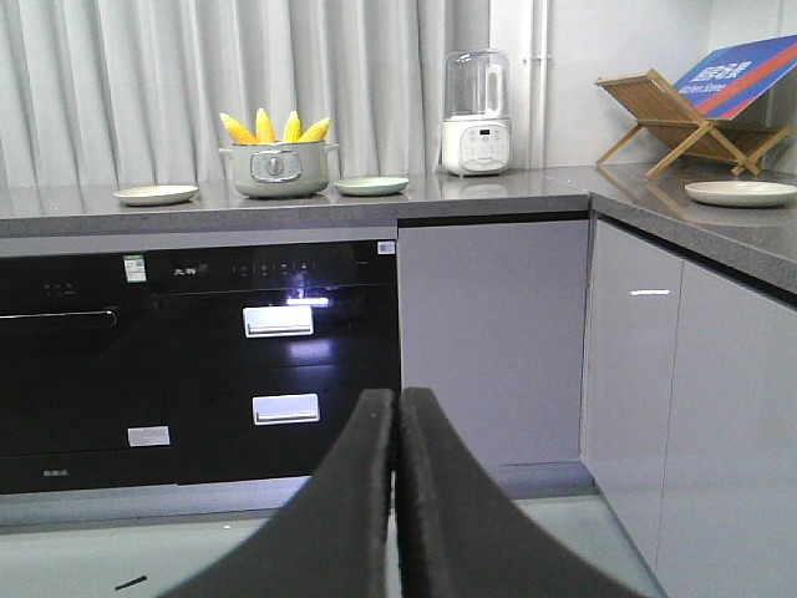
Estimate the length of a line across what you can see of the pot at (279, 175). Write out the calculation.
Actual size ~ 12.4 cm
Edges: (278, 143), (281, 196)
Apparent size = sqrt((281 - 278)**2 + (196 - 143)**2) = 53 px
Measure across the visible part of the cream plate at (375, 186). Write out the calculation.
Actual size ~ 17.7 cm
Edges: (335, 186), (405, 186)
Apparent size = 405 - 335 = 70 px
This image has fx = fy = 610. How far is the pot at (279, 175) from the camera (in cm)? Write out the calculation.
Distance from the camera = focal length * actual size / apparent size = 610 * 12.4 / 53 = 142.7 cm
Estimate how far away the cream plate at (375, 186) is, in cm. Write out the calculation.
Distance from the camera = focal length * actual size / apparent size = 610 * 17.7 / 70 = 154.2 cm
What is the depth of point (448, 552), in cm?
6.6
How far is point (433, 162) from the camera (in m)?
2.052
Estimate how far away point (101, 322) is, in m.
1.459
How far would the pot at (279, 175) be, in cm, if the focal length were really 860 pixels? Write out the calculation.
Distance from the camera = focal length * actual size / apparent size = 860 * 12.4 / 53 = 201.2 cm
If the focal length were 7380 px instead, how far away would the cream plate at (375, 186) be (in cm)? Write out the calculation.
Distance from the camera = focal length * actual size / apparent size = 7380 * 17.7 / 70 = 1866.1 cm
